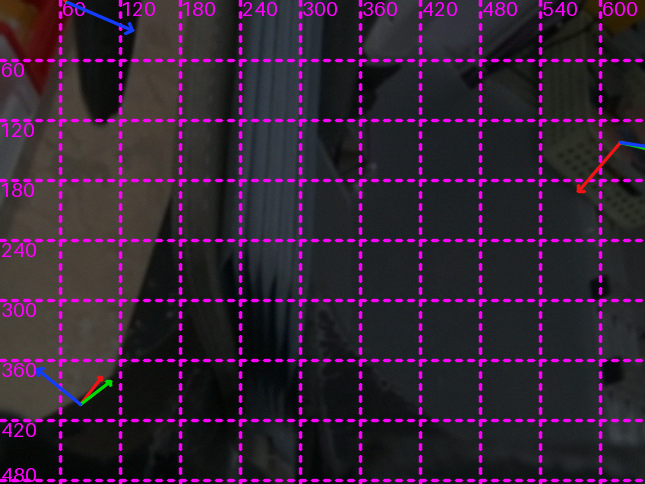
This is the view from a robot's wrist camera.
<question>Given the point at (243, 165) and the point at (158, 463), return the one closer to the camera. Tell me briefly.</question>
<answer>That would be the point at (158, 463).</answer>
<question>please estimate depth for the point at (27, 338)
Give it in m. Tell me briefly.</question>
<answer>About 0.458 metres from the camera.</answer>
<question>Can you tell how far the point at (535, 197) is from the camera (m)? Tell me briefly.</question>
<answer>Its depth is about 0.907 metres.</answer>
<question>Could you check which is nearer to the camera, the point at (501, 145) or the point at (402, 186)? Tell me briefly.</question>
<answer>The point at (402, 186) is closer to the camera.</answer>
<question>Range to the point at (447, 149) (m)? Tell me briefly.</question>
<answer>0.834 metres or so.</answer>
